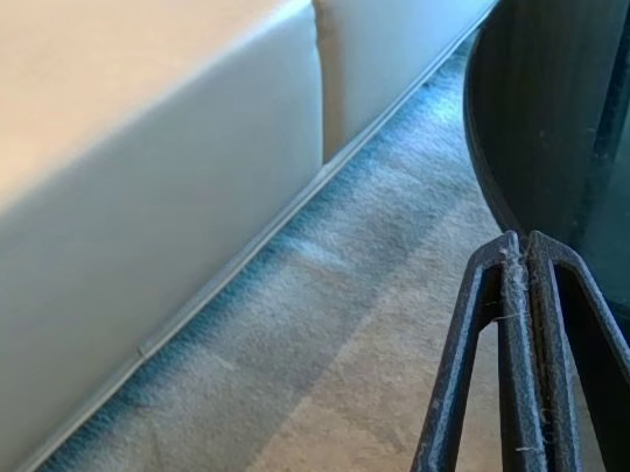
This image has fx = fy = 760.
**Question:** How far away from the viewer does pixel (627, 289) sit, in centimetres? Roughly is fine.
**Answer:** 49 cm

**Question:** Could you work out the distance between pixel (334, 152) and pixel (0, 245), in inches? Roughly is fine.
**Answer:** 23 in

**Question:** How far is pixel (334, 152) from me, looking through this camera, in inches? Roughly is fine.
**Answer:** 45 in

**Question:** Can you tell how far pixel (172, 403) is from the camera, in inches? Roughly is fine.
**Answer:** 39 in

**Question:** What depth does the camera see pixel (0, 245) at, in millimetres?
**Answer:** 636 mm

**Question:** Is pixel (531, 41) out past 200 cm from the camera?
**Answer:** no

